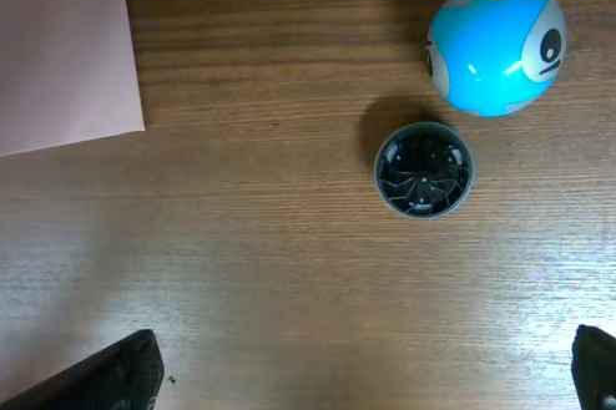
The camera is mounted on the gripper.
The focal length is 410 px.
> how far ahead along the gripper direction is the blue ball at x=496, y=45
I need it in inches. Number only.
4.0
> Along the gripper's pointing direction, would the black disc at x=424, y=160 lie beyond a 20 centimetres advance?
No.
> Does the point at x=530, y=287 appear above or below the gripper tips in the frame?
Above.
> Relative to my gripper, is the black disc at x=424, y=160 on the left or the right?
right
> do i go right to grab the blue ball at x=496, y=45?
Yes.
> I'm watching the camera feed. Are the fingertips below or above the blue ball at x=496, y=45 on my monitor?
Below.
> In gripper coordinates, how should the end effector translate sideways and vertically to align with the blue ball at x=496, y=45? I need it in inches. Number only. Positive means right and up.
2.2, 2.4
